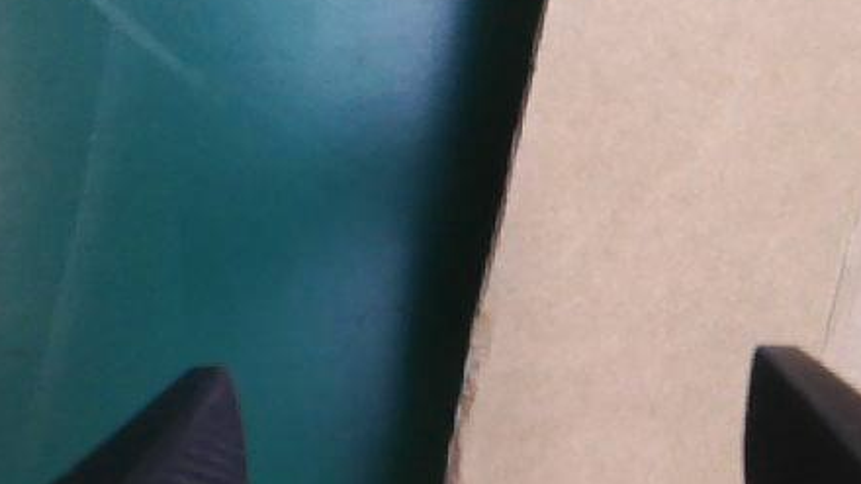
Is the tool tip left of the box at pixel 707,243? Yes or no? Yes.
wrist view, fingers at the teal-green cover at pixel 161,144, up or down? Up.
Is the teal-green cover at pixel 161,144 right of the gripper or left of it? Left.
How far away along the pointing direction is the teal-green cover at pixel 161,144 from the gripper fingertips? 0.073 m.
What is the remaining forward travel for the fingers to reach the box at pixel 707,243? 0.088 m.
